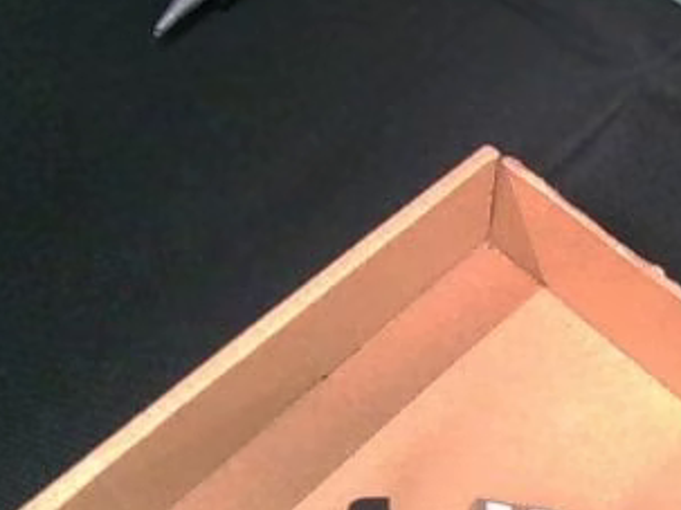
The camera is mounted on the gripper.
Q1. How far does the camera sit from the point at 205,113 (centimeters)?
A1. 30.1

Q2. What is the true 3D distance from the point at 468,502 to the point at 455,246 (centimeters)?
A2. 7.1

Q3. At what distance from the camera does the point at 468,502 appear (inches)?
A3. 8.9

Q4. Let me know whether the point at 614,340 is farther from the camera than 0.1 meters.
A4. Yes.

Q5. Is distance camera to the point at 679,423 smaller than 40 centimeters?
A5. Yes.

